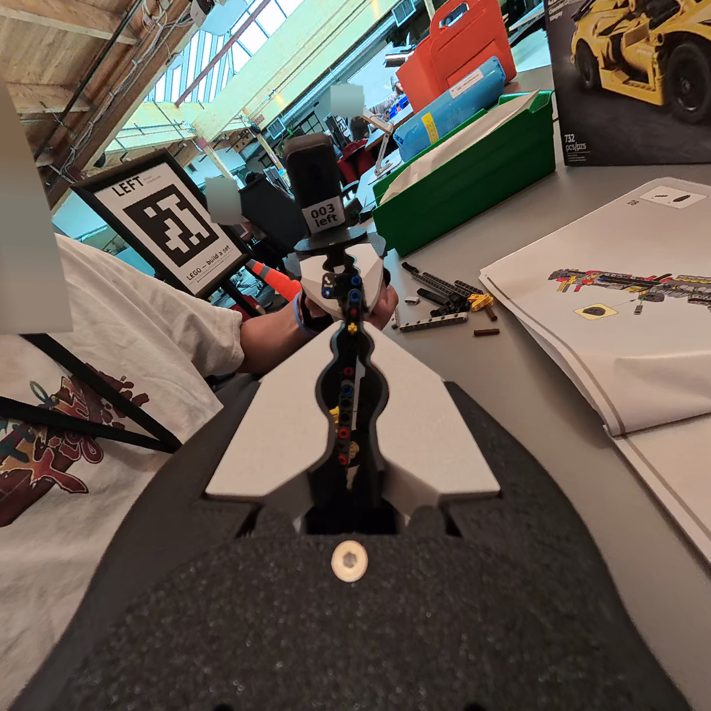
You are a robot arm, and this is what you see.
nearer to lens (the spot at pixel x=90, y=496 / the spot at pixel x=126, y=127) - The spot at pixel x=90, y=496
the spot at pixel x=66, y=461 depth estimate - 24.9 centimetres
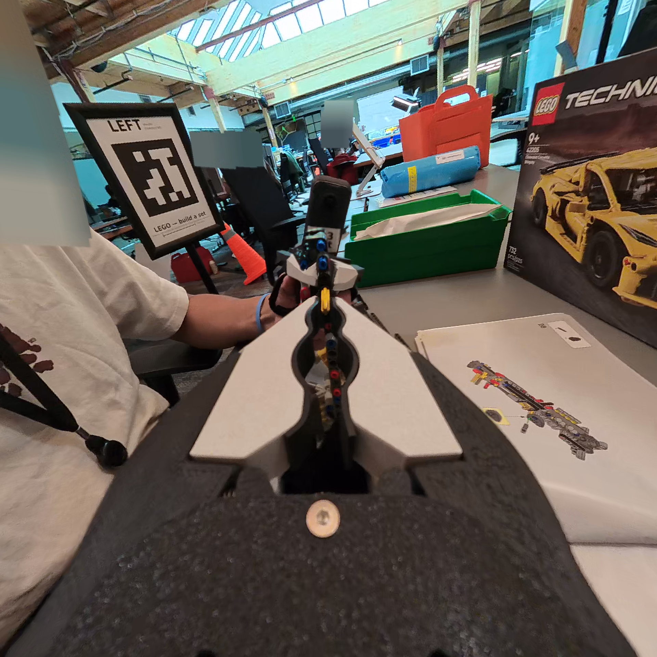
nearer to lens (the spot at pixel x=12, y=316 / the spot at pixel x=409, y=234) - The spot at pixel x=12, y=316
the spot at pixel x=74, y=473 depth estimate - 28.0 centimetres
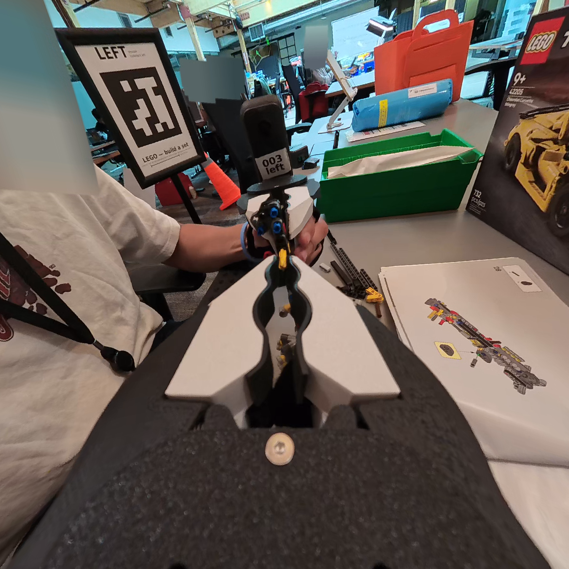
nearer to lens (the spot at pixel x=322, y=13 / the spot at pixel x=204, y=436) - The spot at pixel x=204, y=436
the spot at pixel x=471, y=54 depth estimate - 342.4 centimetres
